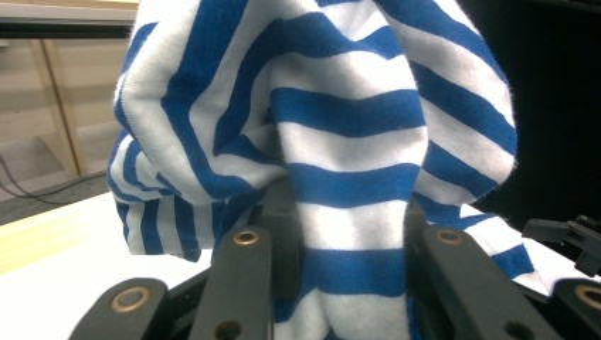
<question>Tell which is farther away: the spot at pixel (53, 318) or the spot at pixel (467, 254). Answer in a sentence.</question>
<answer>For the spot at pixel (53, 318) versus the spot at pixel (467, 254), the deeper object is the spot at pixel (53, 318).</answer>
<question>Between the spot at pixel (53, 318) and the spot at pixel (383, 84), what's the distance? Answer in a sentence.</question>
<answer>The distance separating the spot at pixel (53, 318) and the spot at pixel (383, 84) is roughly 35.0 cm.</answer>
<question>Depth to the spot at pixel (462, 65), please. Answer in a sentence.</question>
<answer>The spot at pixel (462, 65) is at a depth of 8.2 cm.</answer>
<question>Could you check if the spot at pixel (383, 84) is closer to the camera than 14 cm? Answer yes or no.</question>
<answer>yes</answer>
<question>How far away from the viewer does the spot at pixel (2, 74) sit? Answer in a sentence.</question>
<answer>Along the camera's viewing axis, the spot at pixel (2, 74) is 100.3 cm out.</answer>
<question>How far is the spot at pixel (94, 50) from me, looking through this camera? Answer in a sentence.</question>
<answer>The spot at pixel (94, 50) appears at a camera distance of 117.0 cm.</answer>
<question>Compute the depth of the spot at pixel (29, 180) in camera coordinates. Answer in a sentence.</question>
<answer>In this image, the depth of the spot at pixel (29, 180) is roughly 127.5 cm.</answer>
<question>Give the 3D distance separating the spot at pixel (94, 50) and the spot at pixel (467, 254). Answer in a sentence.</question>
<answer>From the spot at pixel (94, 50) to the spot at pixel (467, 254) it is 146.0 cm.</answer>
